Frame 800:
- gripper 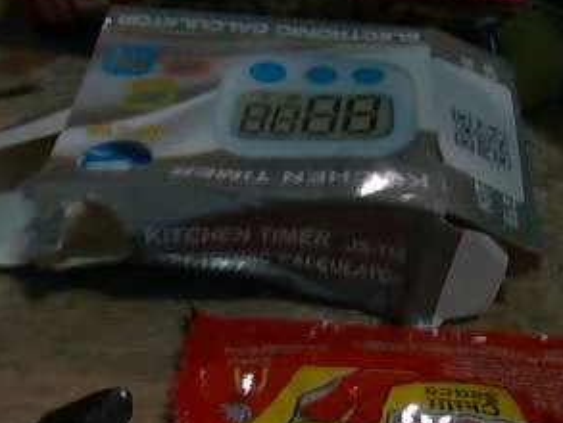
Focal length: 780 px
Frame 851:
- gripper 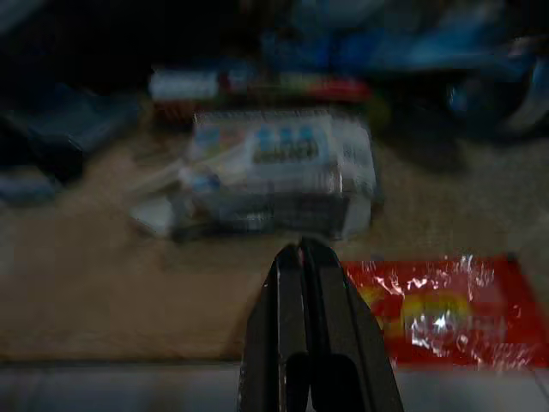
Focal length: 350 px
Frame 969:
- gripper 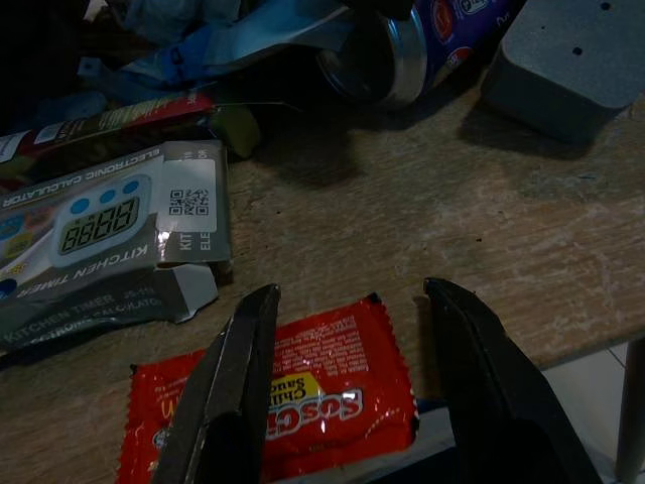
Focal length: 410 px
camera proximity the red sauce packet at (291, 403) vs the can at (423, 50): the red sauce packet
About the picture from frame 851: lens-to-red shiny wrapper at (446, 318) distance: 4 inches
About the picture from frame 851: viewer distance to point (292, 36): 10 inches
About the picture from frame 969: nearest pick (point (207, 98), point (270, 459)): point (270, 459)
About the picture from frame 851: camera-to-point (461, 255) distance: 5 inches
